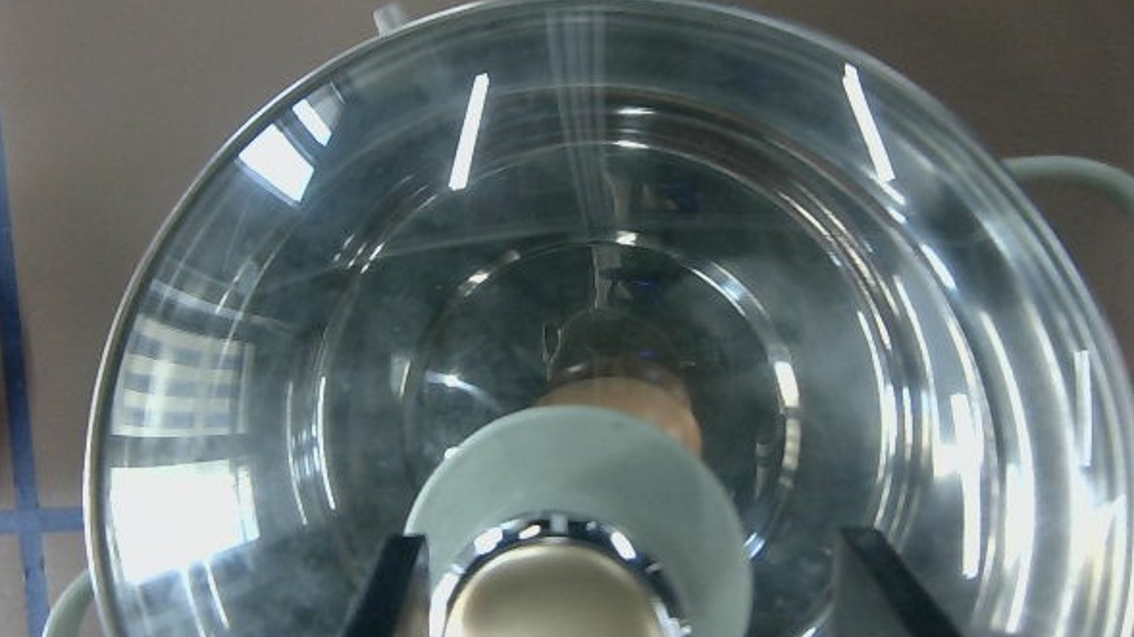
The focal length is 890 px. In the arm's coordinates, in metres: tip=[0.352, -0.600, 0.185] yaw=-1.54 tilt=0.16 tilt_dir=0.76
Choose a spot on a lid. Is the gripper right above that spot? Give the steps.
Lid: at (374, 276)
Spot straight below the gripper: (628, 570)
Error right in the picture ≈ -0.081 m
Error up in the picture ≈ 0.053 m
Picture right, in the arm's axes = (cos(yaw), sin(yaw)) = (cos(-1.54), sin(-1.54)) = (0.031, -1.000)
Picture up, in the arm's axes = (-sin(yaw), cos(yaw)) = (1.000, 0.031)
Move = error right * picture right + error up * picture up = -0.081 * (0.031, -1.000) + 0.053 * (1.000, 0.031) = (0.050, 0.083) m
Target = tip + move = (0.352, -0.600) + (0.050, 0.083) = (0.402, -0.517) m
Distance to move = sqrt(0.050^2 + 0.083^2) = 0.097 m
Lined up (within 0.02 m)? 0.097 >= 0.02, so no
